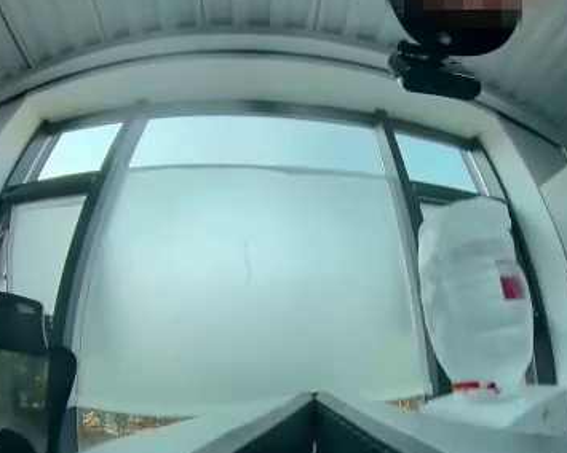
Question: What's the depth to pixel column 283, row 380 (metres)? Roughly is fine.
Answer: ~0.83 metres.

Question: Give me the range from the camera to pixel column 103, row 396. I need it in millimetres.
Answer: ~758 millimetres.

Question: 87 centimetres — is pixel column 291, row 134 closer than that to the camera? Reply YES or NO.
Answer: NO.

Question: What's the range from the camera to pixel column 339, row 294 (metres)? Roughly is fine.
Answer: ~1.03 metres.

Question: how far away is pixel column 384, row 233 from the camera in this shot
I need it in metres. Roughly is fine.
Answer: ~1.22 metres.

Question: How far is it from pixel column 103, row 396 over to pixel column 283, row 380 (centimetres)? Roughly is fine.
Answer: ~81 centimetres.

